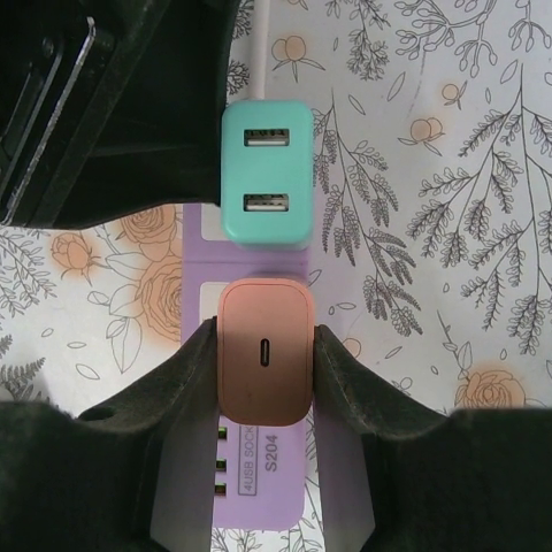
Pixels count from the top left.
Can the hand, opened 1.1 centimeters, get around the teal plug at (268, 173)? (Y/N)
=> N
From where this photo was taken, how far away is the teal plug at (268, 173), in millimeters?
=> 124 millimeters
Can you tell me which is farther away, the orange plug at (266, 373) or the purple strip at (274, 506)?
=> the purple strip
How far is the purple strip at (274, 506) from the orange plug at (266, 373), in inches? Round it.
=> 3 inches
